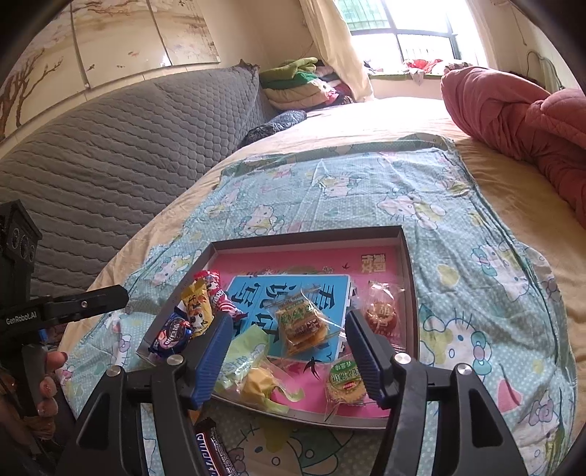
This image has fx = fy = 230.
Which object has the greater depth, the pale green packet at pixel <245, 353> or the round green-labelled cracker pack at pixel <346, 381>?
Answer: the pale green packet
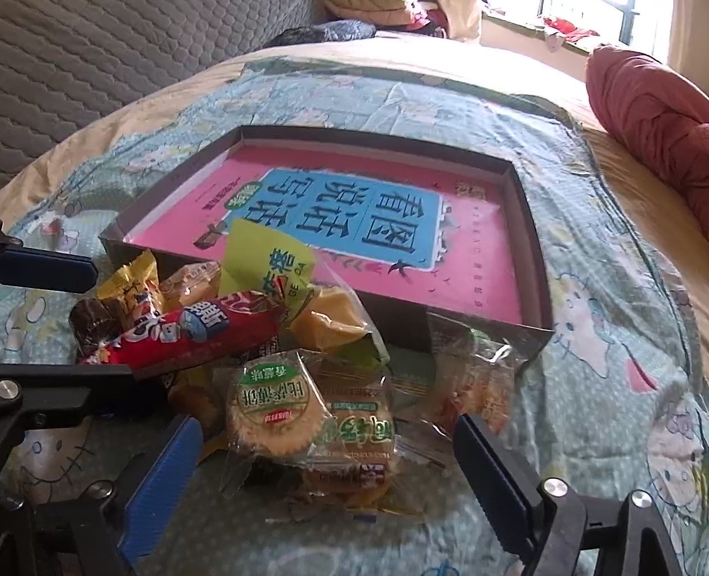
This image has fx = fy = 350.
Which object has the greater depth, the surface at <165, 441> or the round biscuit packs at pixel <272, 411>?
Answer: the round biscuit packs at pixel <272, 411>
